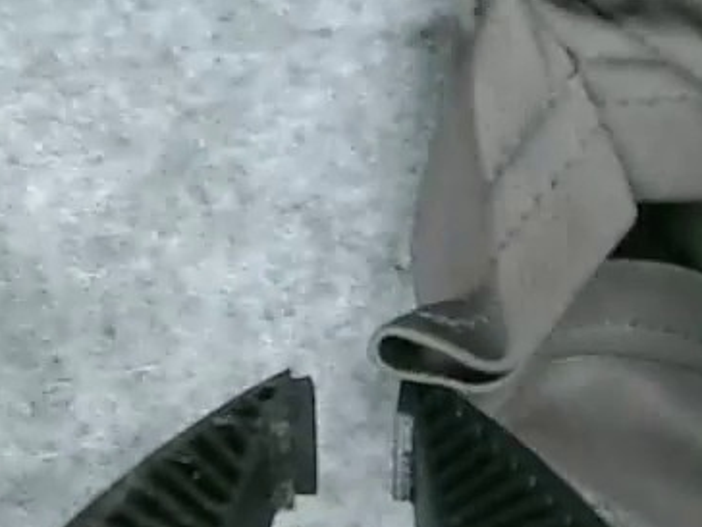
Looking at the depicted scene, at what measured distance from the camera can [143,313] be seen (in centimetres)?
15.3

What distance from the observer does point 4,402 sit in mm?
159

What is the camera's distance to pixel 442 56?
0.135m

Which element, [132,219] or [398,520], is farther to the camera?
[398,520]

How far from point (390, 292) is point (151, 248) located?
0.041 m

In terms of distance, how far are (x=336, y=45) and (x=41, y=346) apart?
73 mm

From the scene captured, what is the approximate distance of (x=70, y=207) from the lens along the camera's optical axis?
0.470ft

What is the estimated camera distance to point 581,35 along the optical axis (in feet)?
0.421

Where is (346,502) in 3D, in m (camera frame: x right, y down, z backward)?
(-0.001, 0.048, -0.173)

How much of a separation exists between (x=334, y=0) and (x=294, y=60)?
11 mm

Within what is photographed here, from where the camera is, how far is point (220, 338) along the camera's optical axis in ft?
0.511

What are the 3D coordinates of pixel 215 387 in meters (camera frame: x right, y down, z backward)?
(-0.025, 0.023, -0.160)

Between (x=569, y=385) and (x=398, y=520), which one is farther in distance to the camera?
(x=398, y=520)

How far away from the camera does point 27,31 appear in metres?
0.131

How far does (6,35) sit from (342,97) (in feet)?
0.164

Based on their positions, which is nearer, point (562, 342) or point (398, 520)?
point (562, 342)

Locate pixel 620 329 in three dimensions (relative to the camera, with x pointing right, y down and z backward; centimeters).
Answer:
(4.5, 1.1, -14.4)

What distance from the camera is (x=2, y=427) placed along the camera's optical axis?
0.161 m

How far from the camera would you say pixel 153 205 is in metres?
0.144

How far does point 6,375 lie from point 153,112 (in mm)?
56
